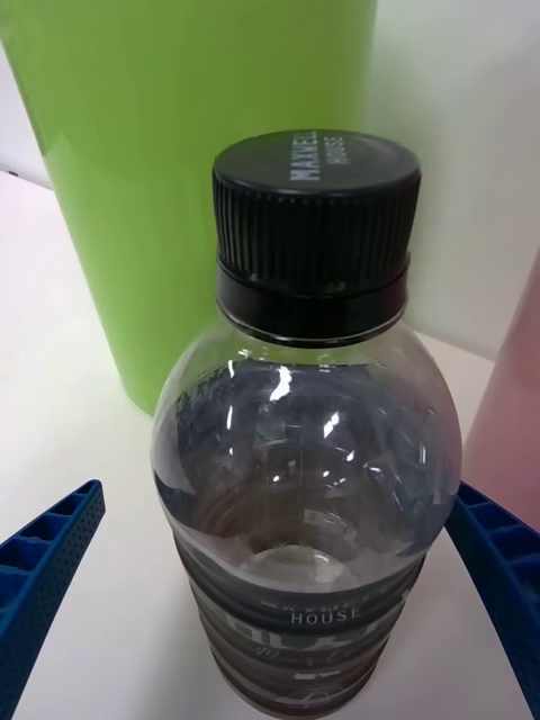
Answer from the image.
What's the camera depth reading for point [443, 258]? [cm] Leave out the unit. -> 29.5
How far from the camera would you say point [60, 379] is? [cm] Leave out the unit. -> 29.9
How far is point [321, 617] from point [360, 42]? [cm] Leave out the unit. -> 19.2
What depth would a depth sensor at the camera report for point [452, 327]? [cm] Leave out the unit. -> 31.8
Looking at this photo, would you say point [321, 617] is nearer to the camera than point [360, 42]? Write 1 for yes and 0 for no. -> 1
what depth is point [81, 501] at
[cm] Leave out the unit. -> 13.0
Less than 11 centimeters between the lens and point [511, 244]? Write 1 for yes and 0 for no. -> 0
